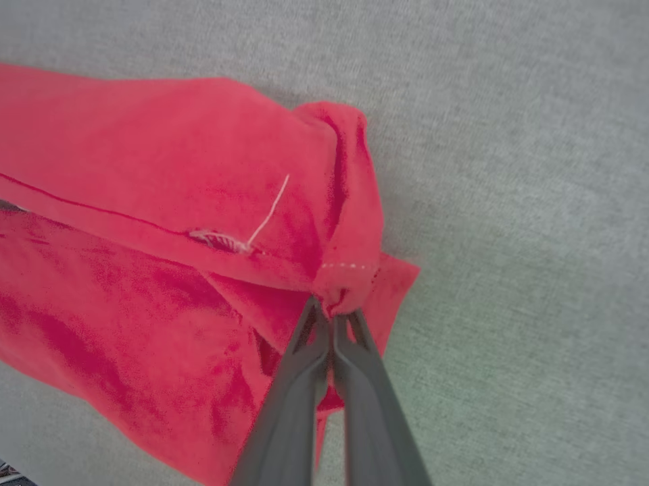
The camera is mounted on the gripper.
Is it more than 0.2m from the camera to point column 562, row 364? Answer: no
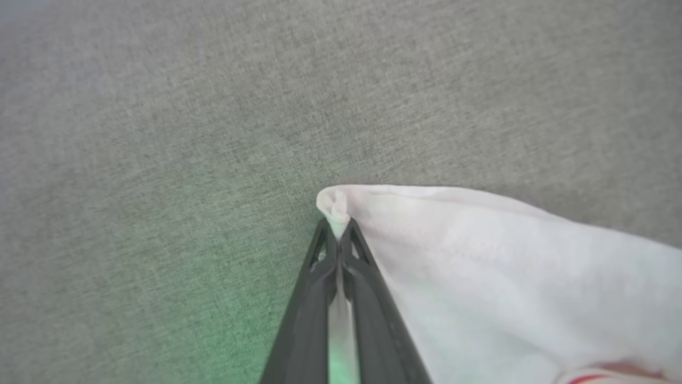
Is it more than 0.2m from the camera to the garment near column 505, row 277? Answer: no
